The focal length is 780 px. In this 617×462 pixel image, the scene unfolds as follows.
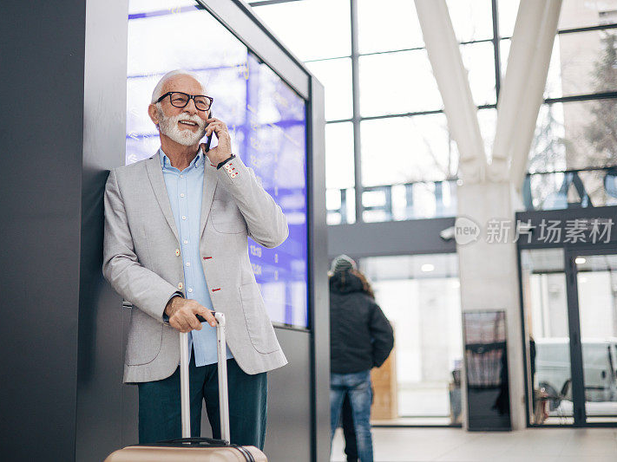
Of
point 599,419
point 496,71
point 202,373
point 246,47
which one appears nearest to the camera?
point 202,373

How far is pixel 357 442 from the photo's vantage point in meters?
5.21

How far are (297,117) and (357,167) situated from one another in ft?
25.4

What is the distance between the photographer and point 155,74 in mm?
3077

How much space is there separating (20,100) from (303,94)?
2760 millimetres

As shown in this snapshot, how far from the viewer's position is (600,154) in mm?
11731

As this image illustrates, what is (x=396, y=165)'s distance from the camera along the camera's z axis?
12455 mm

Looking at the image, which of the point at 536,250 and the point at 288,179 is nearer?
the point at 288,179

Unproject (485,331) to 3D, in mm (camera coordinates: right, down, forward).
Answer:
(2313, 1315, 10231)

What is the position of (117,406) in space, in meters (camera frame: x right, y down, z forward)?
(-0.60, 0.55, 2.46)

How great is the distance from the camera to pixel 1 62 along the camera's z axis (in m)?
2.40

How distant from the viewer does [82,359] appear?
223cm

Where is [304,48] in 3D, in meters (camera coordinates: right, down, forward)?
(-0.07, -3.13, 13.41)

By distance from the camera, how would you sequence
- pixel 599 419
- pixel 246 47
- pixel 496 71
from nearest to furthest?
1. pixel 246 47
2. pixel 599 419
3. pixel 496 71

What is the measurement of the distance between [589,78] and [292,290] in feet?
30.4

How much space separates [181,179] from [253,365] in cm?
61

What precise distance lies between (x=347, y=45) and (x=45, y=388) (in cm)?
1156

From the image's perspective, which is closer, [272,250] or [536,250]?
[272,250]

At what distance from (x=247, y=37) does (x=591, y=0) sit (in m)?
10.0

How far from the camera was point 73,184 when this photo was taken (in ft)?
7.47

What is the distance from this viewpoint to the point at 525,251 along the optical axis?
1072 centimetres

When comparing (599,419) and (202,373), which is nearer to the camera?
(202,373)

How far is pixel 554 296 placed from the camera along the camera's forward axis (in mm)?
10649
